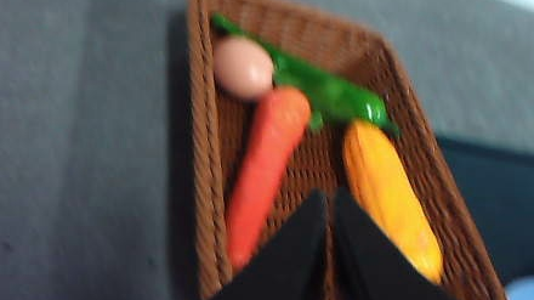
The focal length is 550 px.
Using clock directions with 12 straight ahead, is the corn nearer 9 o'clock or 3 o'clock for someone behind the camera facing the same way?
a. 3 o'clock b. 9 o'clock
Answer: a.
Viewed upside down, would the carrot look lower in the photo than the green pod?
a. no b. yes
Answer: a.
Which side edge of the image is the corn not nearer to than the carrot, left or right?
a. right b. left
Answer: b.
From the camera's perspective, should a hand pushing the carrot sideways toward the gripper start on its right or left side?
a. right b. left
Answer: b.
